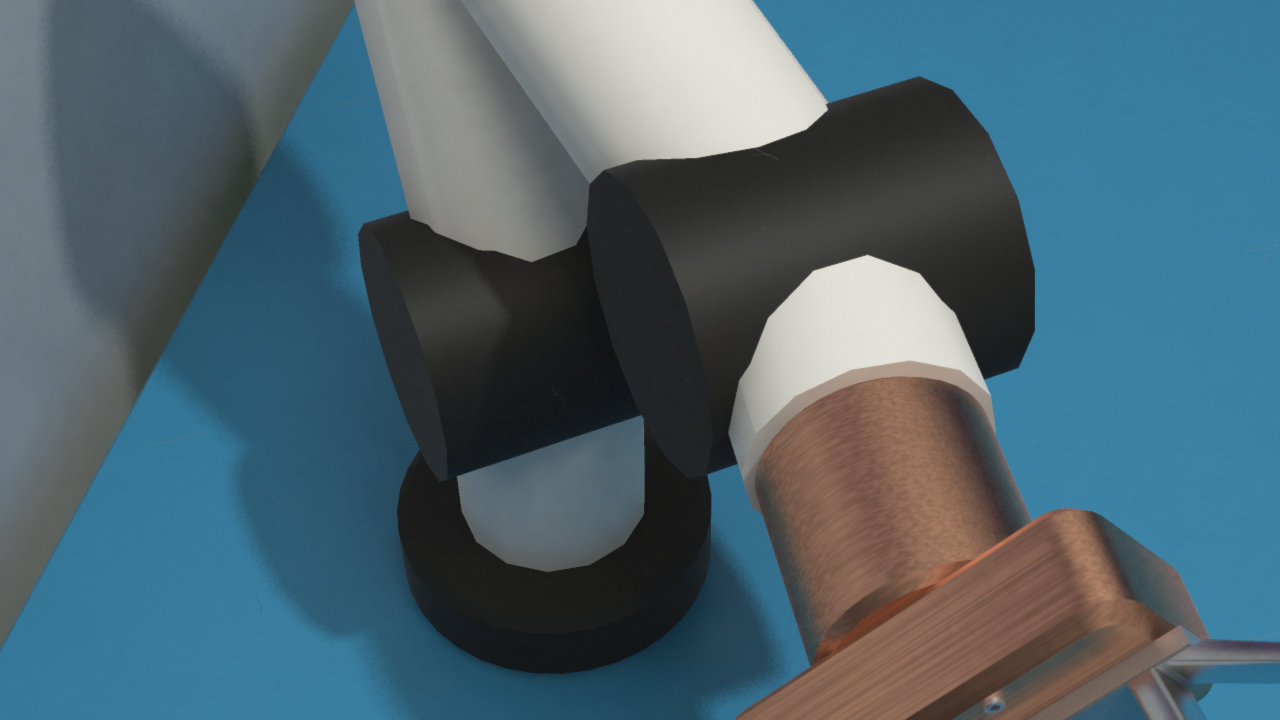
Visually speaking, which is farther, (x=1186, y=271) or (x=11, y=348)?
(x=1186, y=271)

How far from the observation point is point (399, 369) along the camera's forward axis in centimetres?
72.7

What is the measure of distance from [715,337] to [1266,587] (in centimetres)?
35.4

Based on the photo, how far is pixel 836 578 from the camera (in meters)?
0.51

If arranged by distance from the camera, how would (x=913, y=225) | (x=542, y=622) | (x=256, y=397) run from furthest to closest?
1. (x=256, y=397)
2. (x=542, y=622)
3. (x=913, y=225)

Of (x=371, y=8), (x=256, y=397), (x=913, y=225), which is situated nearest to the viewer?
(x=913, y=225)

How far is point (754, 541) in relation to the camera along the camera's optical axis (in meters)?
0.83

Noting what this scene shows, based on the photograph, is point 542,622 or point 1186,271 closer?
point 542,622

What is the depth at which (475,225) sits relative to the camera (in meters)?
0.68

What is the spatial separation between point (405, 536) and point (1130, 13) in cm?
49.4

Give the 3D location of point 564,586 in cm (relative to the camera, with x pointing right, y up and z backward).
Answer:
(-2.8, -8.5, -77.1)

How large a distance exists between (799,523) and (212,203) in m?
0.53

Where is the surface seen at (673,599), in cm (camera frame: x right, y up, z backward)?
(1.3, -9.2, -78.2)

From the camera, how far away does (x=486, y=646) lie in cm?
77.8

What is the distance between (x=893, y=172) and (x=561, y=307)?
0.15 metres

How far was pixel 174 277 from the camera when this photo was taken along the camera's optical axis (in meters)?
0.95

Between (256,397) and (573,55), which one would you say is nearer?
(573,55)

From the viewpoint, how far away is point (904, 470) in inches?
20.26

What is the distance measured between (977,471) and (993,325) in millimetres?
77

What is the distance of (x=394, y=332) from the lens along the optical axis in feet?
2.33

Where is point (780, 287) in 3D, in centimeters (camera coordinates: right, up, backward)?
(3.8, 2.0, -55.7)

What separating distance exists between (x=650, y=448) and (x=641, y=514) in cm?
3.5

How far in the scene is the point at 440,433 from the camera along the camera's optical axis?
0.68 m
